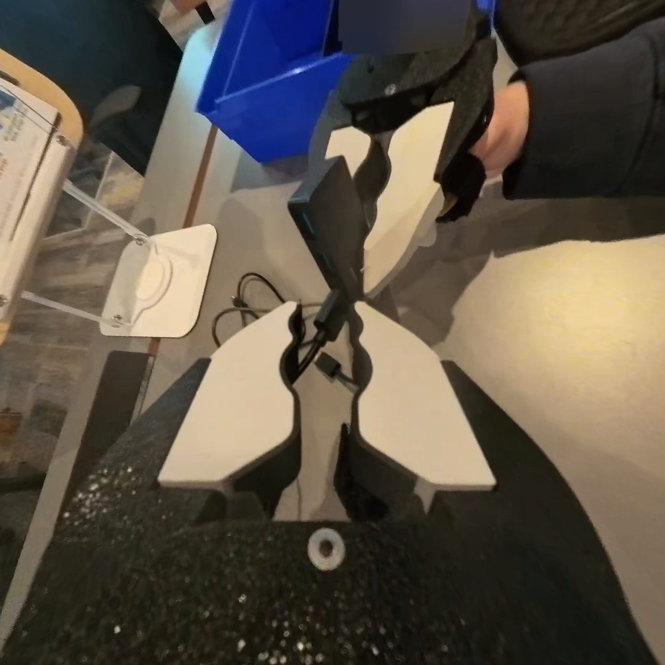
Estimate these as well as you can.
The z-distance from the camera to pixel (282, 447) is 70 millimetres.
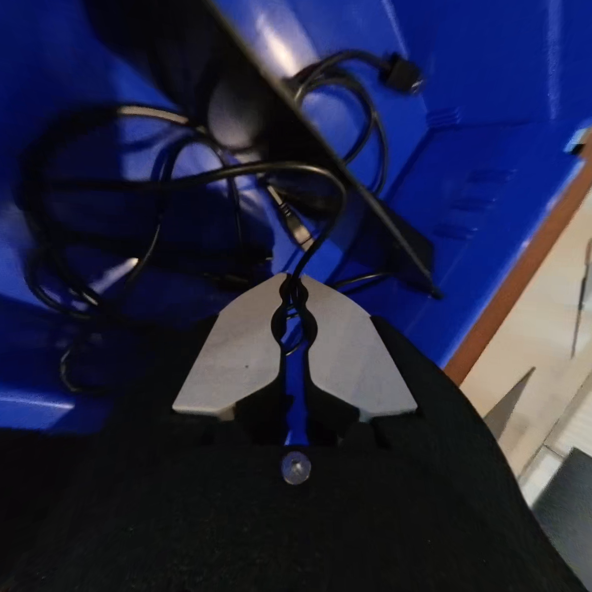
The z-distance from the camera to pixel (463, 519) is 42 millimetres.
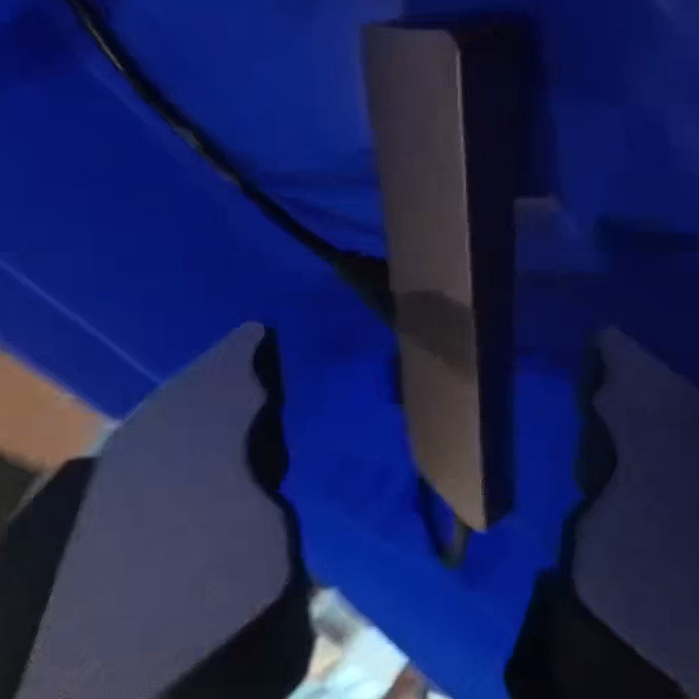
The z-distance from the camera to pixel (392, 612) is 207 millimetres.
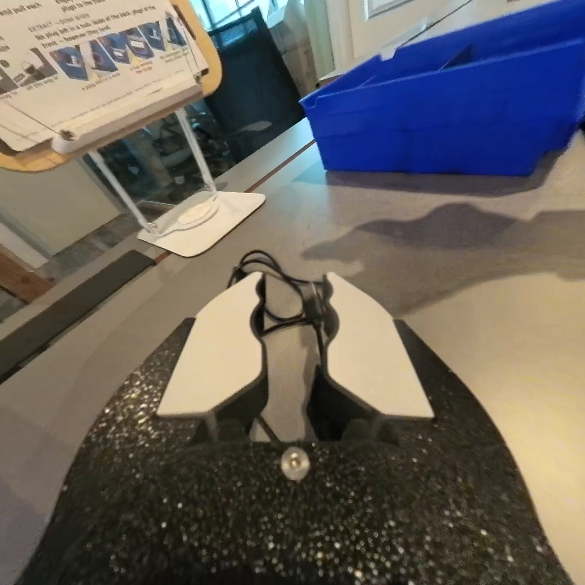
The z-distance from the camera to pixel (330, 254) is 262 millimetres.
